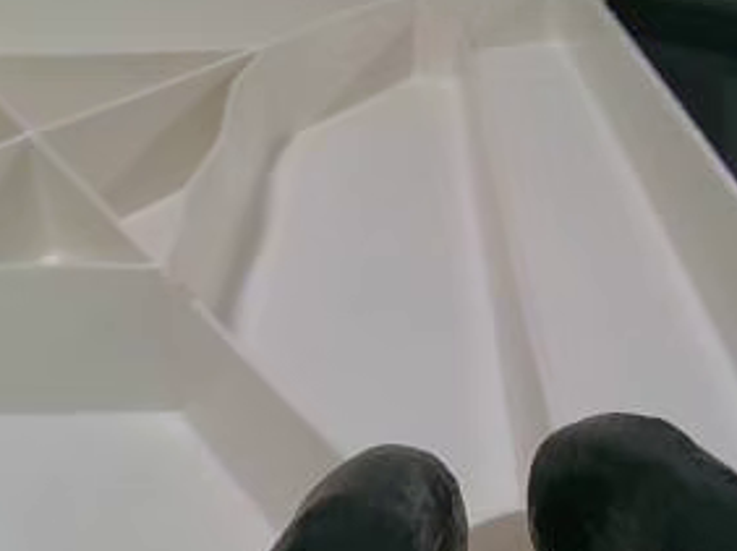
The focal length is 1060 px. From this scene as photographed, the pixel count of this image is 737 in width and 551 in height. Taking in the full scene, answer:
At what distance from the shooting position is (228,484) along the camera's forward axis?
17.0 cm

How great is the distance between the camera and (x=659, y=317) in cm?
21.2

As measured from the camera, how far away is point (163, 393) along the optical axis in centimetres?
19.2

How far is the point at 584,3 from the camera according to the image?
16.04 inches

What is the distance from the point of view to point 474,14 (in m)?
0.419
